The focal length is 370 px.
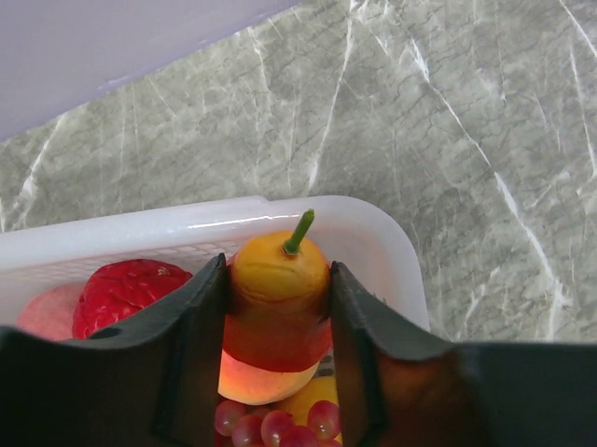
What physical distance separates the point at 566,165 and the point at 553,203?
0.03 meters

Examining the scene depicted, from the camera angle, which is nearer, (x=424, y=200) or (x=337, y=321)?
(x=337, y=321)

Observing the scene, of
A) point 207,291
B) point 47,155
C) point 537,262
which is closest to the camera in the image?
point 207,291

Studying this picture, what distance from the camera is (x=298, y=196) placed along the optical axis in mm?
265

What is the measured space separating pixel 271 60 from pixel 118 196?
15.4cm

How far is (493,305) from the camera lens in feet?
0.83

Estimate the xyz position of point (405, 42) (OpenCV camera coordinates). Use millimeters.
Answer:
(77, -130, 256)

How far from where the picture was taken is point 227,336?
0.14 meters

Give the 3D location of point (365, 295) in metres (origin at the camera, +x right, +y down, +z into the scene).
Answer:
(0.020, 0.020, 0.105)

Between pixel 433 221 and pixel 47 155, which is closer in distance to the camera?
pixel 433 221

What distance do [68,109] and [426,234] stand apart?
0.29 meters

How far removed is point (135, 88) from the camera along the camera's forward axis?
276mm

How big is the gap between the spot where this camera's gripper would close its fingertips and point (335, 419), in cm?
8.5

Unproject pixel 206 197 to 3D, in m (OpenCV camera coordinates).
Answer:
(-0.067, -0.021, 0.271)

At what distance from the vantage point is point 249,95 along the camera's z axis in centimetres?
26.7

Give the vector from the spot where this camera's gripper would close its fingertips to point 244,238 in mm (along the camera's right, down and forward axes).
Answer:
(-19, -12, 22)

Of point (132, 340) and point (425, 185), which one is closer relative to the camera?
point (132, 340)

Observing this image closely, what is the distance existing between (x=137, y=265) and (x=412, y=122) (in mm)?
200

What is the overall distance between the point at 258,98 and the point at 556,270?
241 millimetres

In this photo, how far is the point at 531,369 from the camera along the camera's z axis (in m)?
0.03

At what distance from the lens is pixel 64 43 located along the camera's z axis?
0.901 ft

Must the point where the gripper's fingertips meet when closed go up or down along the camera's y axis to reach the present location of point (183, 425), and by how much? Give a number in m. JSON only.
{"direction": "down", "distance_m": 0.028}

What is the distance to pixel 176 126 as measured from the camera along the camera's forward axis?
27.3cm

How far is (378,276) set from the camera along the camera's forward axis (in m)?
0.16

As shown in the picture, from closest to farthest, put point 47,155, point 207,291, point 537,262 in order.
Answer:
point 207,291, point 537,262, point 47,155

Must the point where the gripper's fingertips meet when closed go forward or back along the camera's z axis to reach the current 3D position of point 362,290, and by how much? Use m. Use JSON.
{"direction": "back", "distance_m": 0.039}

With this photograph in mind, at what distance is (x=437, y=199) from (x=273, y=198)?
116 mm
